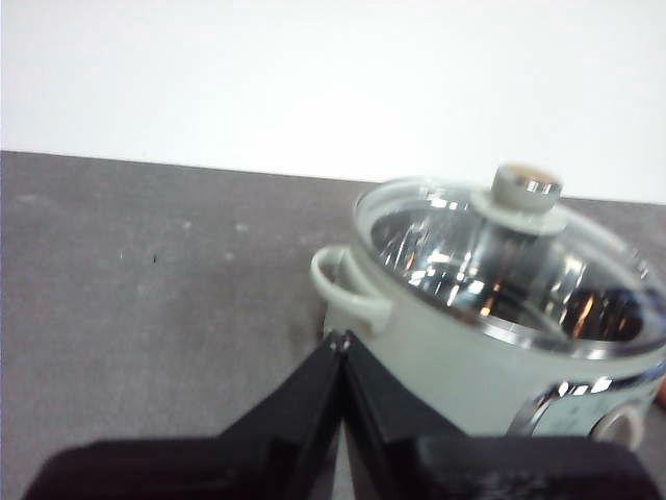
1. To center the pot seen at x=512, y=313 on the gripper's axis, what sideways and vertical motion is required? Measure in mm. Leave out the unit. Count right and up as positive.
163, -141
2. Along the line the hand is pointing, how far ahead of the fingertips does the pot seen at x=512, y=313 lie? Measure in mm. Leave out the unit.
286
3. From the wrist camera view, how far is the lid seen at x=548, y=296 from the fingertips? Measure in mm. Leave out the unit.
359
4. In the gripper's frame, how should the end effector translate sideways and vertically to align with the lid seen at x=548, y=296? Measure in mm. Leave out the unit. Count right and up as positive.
191, -120
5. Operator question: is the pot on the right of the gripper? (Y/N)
Y
